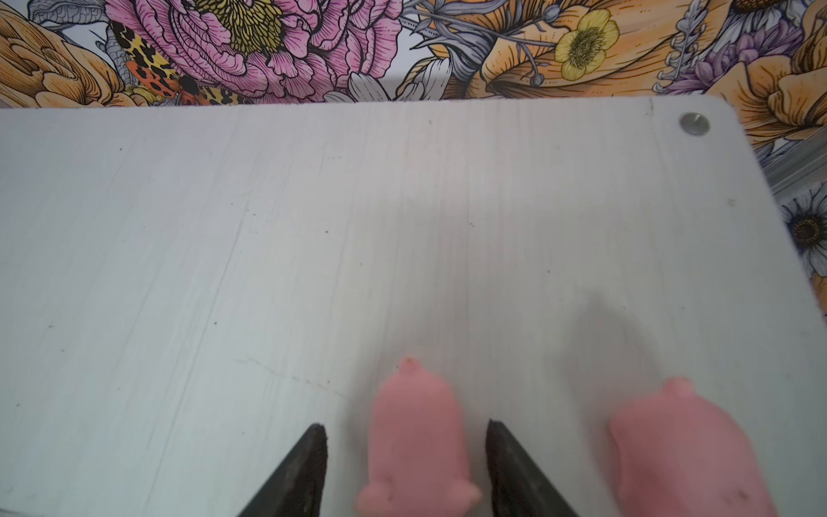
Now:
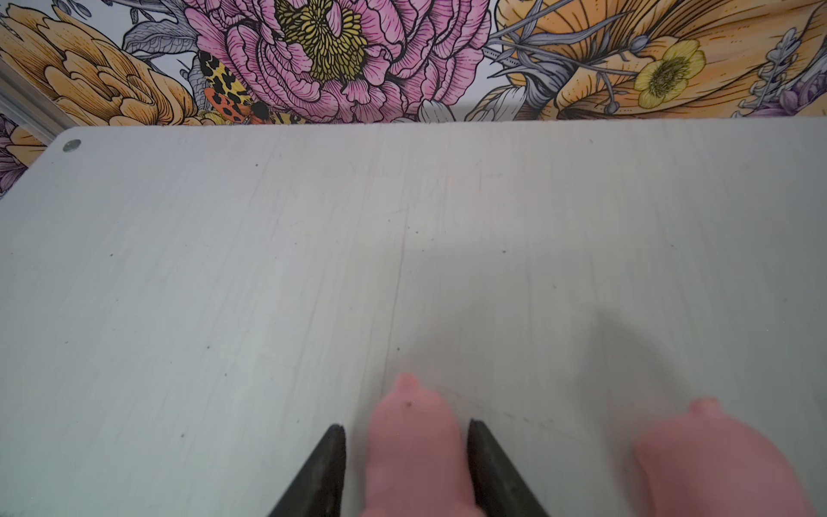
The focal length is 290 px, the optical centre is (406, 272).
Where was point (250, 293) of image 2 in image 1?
[93, 276]
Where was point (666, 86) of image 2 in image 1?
[586, 58]
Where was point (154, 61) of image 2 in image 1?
[66, 32]
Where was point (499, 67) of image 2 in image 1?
[419, 38]
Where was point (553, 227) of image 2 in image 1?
[372, 208]
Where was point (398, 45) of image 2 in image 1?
[314, 15]
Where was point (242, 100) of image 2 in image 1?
[167, 74]
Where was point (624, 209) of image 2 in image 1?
[438, 190]
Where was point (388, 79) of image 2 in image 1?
[311, 51]
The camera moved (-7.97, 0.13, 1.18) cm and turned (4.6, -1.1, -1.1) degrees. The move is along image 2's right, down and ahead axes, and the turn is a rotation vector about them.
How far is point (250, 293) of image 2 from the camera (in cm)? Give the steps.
Match in image 1: (93, 276)
Lens distortion: small
Corrected for the turn = (93, 276) rotated by (-4.6, 1.1, 1.1) degrees = (104, 293)
Parallax in x = 104 - 250 = -146 px
Pixels from centre = 104 - 406 = -302 px
Depth = (focal length * move right - pixels from centre * move ahead) / parallax = (290 * (-7.97) - (-302) * 1.18) / (-146) = (-2311.3 - (-356.36)) / (-146) = -1954.94 / (-146) = 13.4 cm
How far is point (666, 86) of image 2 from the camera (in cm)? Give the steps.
Match in image 1: (586, 58)
Lens distortion: small, but non-square pixels can throw off triangulation
Depth by eye ≈ 32.2 cm
